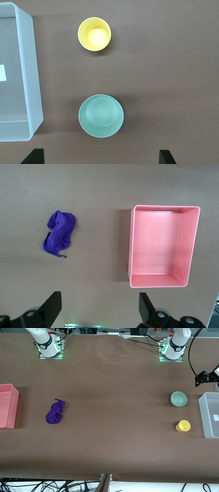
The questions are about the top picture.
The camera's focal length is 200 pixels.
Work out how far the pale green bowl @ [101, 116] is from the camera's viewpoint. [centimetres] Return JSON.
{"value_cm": 56.6}
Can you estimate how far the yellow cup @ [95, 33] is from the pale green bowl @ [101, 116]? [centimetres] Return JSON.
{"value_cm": 23.5}
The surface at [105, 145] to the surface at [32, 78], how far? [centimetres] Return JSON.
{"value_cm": 28.2}
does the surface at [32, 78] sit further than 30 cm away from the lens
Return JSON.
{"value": true}
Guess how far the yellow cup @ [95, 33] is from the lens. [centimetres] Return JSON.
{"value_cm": 53.0}
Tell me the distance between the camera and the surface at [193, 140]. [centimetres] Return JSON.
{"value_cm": 56.8}
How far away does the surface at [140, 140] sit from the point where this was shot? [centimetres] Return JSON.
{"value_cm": 57.4}
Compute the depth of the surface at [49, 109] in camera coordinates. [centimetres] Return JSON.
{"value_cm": 56.9}
